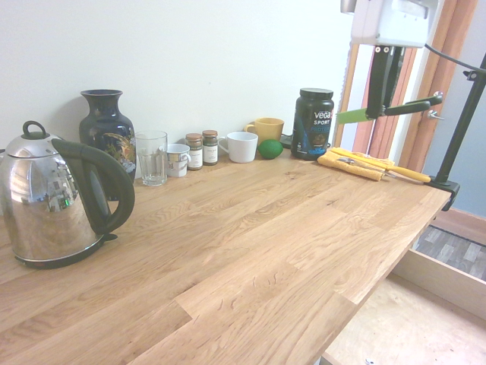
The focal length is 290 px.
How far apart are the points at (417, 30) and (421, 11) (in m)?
0.03
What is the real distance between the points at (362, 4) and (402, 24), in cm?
7.0
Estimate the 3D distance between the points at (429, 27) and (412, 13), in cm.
8.1
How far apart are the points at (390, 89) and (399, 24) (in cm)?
10.2
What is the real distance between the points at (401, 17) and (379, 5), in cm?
5.4
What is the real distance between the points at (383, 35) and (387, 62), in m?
0.07
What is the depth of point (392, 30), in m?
0.37
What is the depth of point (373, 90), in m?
0.45
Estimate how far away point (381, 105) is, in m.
0.45
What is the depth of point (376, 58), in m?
0.43
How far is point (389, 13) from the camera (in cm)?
35.1
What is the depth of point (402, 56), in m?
0.44
